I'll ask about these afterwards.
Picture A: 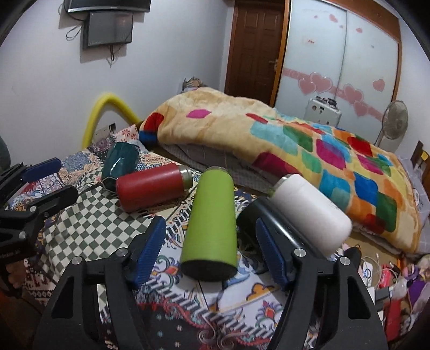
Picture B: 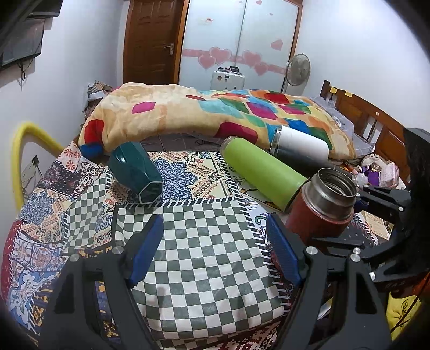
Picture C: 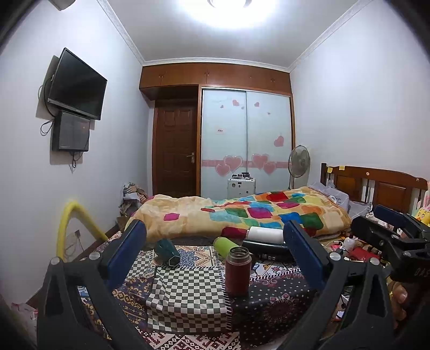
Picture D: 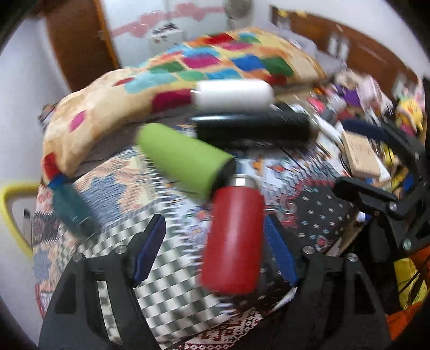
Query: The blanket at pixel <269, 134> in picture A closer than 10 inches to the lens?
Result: No
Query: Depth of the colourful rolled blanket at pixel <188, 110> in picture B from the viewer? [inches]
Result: 21.1
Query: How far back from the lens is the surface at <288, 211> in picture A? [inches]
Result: 8.3
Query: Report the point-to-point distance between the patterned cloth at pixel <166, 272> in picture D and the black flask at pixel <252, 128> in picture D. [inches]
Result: 9.0
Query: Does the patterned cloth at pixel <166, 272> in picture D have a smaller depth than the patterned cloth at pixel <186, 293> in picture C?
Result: Yes
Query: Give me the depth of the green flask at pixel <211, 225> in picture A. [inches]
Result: 7.1
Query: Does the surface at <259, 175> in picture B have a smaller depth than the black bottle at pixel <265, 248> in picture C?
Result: Yes
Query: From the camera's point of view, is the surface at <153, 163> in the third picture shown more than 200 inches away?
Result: No
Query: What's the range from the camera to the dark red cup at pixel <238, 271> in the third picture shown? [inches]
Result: 12.2
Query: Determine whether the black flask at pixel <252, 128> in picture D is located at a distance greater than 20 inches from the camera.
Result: No
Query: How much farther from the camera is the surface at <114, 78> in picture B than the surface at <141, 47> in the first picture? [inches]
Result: 34.9
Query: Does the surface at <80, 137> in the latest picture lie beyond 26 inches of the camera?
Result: No
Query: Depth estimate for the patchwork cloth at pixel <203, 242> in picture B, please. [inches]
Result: 7.7
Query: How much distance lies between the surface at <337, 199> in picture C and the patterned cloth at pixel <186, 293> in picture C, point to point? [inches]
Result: 55.0
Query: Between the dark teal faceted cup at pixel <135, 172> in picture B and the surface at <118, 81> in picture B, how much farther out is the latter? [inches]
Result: 71.4
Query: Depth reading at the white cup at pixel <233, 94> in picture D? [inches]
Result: 10.0
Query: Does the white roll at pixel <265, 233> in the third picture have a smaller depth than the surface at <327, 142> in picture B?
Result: Yes
